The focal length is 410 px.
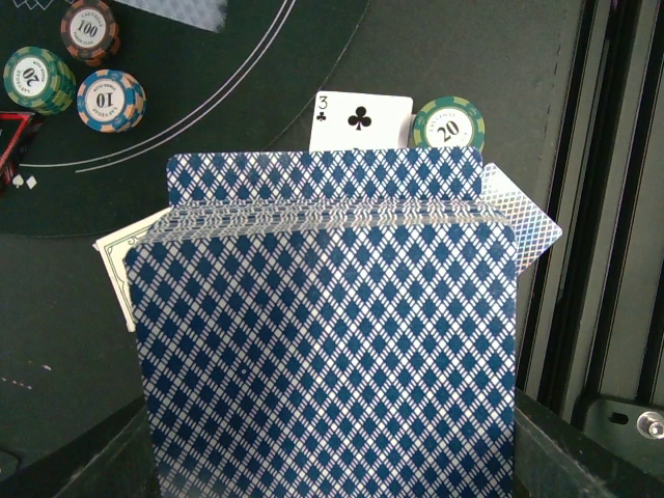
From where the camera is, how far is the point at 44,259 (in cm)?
28.9

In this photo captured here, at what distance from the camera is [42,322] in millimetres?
290

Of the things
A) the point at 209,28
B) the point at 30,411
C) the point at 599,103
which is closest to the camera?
the point at 599,103

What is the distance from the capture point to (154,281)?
0.207ft

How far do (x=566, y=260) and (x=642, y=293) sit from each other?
0.045 meters

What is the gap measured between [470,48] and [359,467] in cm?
26.4

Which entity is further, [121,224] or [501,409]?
[121,224]

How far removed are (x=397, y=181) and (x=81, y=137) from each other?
0.934 ft

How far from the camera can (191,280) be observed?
6.4 cm

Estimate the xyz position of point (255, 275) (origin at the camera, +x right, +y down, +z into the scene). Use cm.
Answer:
(-1.2, 0.4, 6.5)

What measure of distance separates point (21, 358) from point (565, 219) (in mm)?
386

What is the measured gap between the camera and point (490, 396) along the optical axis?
6.8 centimetres

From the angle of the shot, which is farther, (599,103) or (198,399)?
(599,103)

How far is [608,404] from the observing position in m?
0.240

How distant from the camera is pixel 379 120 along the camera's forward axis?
0.257 metres

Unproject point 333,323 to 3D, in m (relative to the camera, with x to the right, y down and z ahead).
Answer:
(0.000, 0.012, 0.066)

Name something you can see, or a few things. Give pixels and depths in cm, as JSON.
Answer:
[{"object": "red triangle marker", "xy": [11, 140], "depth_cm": 27.7}, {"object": "green chip", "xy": [448, 123], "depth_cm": 23.1}]

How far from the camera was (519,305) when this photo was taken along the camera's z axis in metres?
0.257
